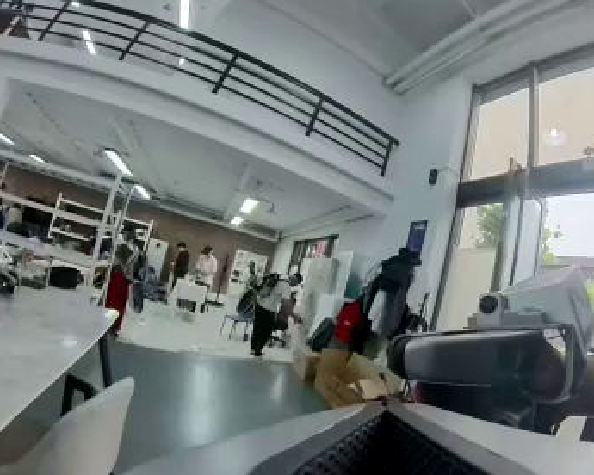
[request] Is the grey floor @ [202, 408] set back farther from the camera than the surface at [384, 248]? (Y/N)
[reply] N.
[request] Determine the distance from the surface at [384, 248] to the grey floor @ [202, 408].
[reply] 276.8 centimeters.
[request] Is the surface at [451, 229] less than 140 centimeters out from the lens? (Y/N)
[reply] N.
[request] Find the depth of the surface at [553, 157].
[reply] 176.0 centimeters.
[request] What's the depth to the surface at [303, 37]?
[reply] 368.6 centimeters.
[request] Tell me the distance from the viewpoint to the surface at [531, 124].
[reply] 202.5 centimeters.
